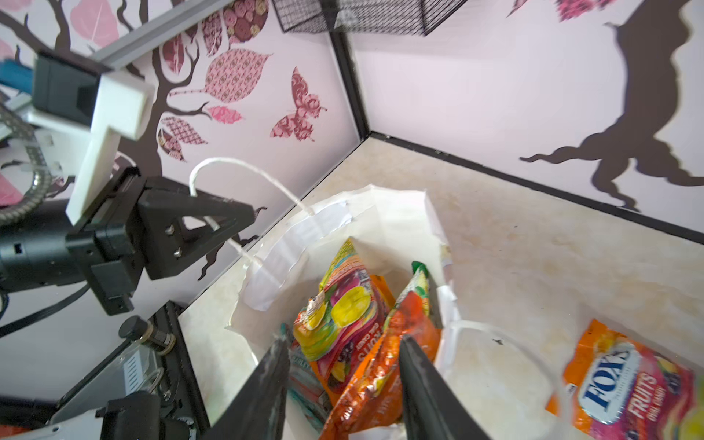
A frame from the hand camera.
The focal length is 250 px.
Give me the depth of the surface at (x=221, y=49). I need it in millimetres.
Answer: 511
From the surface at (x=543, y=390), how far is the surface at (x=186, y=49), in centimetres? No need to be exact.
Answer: 78
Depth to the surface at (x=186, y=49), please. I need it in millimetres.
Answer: 477
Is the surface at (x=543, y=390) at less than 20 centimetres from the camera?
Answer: No
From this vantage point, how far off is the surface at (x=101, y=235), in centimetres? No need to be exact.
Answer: 15
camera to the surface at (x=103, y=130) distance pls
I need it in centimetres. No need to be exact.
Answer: 15
